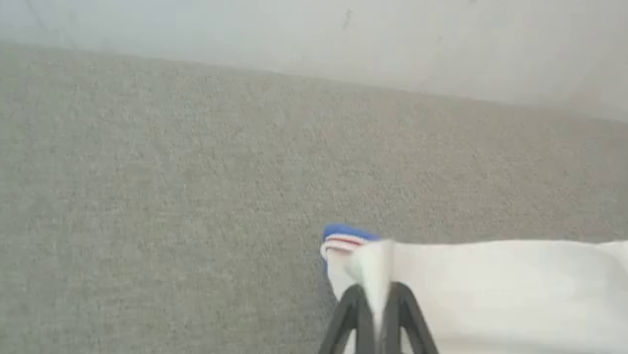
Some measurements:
the surface at (453, 83) z-depth: 58 centimeters.
the surface at (281, 311) distance to camera: 20 centimeters.
the surface at (5, 54) depth: 32 centimeters.
depth separation the surface at (600, 330) to the surface at (469, 129): 25 centimeters.
farther target (the surface at (194, 279), the surface at (604, 197)): The surface at (604, 197).
estimated 3D distance, the surface at (453, 83) to the surface at (5, 54): 43 centimeters.
3D distance between the surface at (281, 311) and the surface at (469, 129): 25 centimeters.
distance between the surface at (604, 197) and the surface at (194, 279): 31 centimeters.
